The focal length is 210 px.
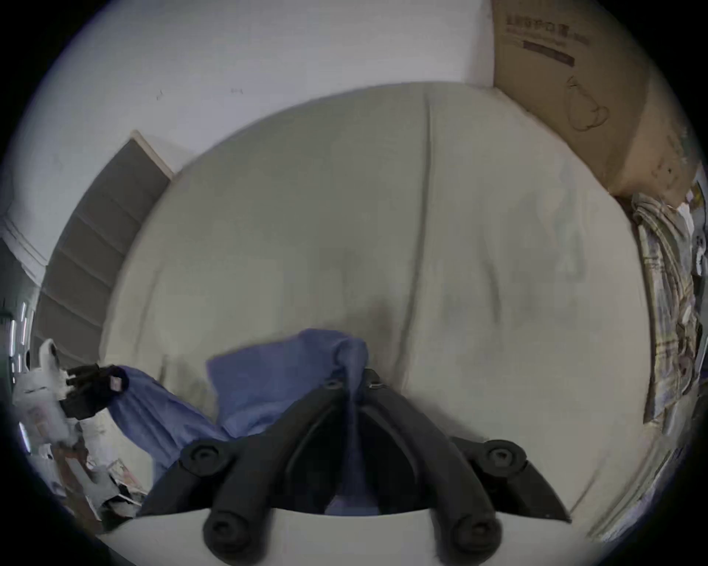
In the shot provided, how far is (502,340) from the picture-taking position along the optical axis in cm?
14.0

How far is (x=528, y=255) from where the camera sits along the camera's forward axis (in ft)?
0.53

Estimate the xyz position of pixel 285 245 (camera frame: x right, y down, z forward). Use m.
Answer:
(-0.081, -0.045, 0.236)

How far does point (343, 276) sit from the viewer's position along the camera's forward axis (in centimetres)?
20.0

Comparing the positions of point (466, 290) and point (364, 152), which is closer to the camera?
point (466, 290)

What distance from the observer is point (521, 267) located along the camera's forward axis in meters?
0.16

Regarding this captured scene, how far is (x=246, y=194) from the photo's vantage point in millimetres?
320

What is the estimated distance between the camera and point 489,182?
8.12 inches

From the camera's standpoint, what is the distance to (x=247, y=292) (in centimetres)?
22.2

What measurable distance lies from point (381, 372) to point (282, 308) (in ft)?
0.37

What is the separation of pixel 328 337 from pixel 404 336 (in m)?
0.06

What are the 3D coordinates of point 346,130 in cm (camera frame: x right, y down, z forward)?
(-1.6, -29.5, 33.5)

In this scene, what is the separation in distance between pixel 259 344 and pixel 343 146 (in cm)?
32.5

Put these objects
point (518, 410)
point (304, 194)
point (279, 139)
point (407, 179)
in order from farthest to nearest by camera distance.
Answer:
point (279, 139) → point (304, 194) → point (407, 179) → point (518, 410)

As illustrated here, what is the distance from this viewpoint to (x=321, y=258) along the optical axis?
0.702 feet

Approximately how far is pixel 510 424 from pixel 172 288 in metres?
0.48

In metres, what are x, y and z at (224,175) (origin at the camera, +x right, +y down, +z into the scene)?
(-0.316, -0.263, 0.404)

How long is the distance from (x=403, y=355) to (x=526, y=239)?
0.570 ft

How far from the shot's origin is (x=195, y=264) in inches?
10.91

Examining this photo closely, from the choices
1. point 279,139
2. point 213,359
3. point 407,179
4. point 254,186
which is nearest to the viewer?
point 213,359

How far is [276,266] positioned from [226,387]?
0.14m

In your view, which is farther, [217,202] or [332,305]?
[217,202]
